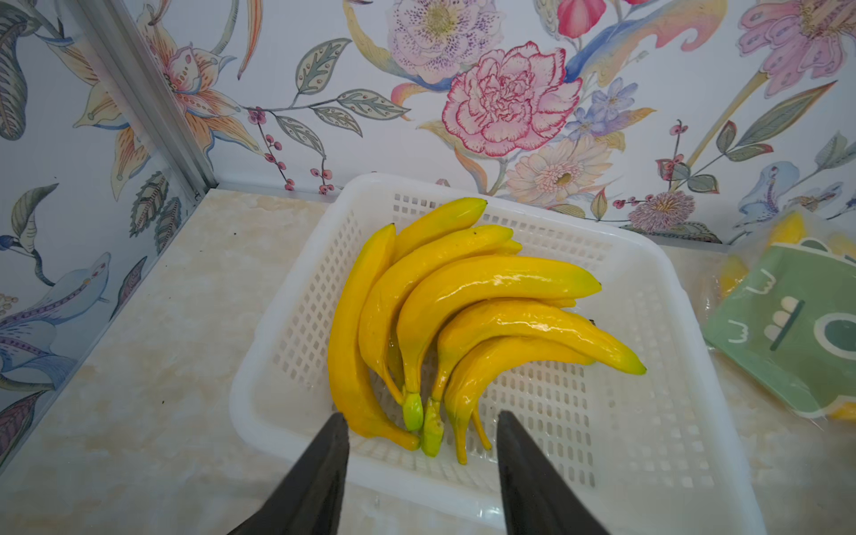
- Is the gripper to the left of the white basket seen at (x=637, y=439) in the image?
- yes
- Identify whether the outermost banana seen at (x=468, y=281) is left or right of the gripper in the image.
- right
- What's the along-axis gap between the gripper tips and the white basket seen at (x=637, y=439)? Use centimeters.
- approximately 11 centimeters
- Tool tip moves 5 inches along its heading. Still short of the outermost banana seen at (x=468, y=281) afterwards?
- yes
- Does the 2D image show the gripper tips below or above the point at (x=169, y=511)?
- above
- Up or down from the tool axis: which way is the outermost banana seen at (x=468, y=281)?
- down
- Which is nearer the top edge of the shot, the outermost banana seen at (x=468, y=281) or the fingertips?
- the outermost banana seen at (x=468, y=281)
